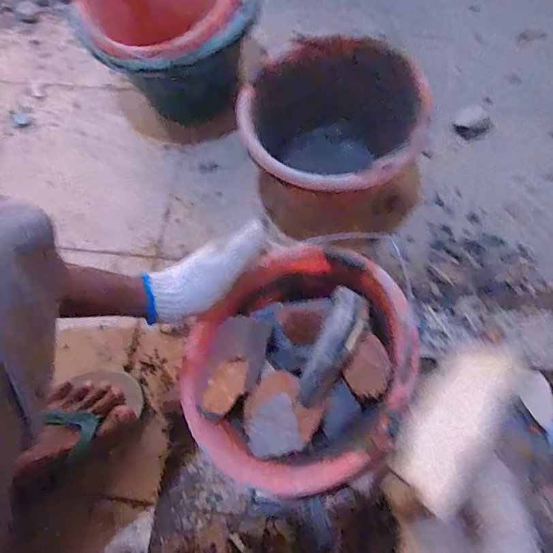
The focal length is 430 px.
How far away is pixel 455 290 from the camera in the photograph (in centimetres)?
62.4

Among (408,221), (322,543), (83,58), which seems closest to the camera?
(322,543)

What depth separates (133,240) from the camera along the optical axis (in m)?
0.682

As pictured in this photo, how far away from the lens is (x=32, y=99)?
0.790m

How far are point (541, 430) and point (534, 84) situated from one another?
22.87 inches

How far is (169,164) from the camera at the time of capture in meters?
0.734

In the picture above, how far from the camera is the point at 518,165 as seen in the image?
2.262 ft

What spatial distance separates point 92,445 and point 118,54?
0.519m

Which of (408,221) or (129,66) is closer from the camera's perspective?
(129,66)

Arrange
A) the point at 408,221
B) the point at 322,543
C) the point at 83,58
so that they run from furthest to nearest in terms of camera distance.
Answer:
1. the point at 83,58
2. the point at 408,221
3. the point at 322,543

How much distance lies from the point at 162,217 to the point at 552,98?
693 millimetres

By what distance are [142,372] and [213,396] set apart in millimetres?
183

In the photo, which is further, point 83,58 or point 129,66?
point 83,58

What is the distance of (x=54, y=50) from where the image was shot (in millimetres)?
836

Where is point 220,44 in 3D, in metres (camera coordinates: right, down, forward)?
(-0.077, -0.316, 0.588)

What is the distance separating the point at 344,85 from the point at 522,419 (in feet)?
1.662

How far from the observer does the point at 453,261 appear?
0.638 metres

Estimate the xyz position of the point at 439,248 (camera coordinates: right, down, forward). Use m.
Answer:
(0.244, -0.041, 0.645)

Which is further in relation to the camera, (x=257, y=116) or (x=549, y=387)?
(x=257, y=116)

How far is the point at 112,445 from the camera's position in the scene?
0.547 metres

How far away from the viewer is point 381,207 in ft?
2.175

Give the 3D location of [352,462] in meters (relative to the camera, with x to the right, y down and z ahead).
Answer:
(0.071, 0.174, 0.405)

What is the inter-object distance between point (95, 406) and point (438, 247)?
0.531 m
